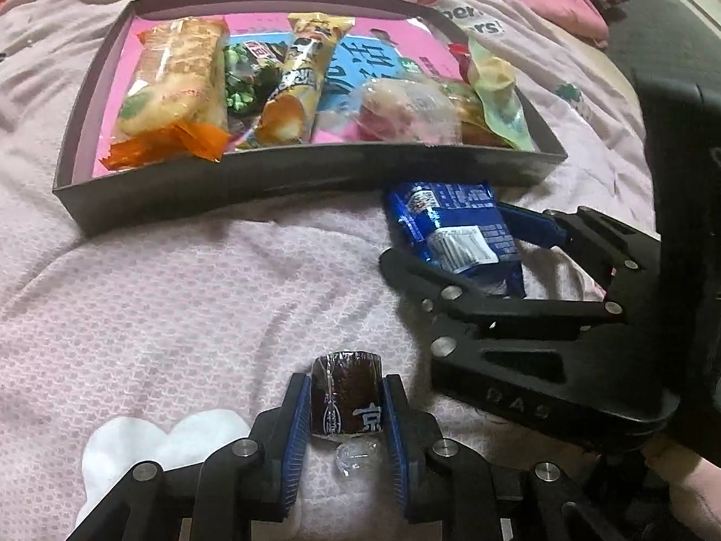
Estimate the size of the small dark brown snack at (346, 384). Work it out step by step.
Physical span ≈ 2.8 cm
Edge pixels: (346, 352), (346, 434)
Span in the image = 434 - 352 = 82 px
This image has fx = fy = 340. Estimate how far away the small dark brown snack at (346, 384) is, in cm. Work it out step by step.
Depth = focal length × physical span / span in the image = 340 × 2.8 / 82 = 11.6 cm
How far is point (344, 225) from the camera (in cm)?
15.2
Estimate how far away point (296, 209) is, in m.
0.148
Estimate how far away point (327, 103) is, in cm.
17.8
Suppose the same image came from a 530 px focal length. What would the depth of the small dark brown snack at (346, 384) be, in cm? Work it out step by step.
Depth = focal length × physical span / span in the image = 530 × 2.8 / 82 = 18.1 cm
